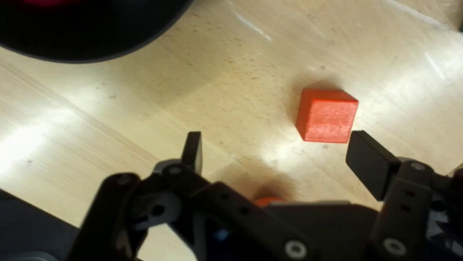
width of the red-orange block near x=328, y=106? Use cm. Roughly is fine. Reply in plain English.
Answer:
About 4 centimeters, judging by the image.
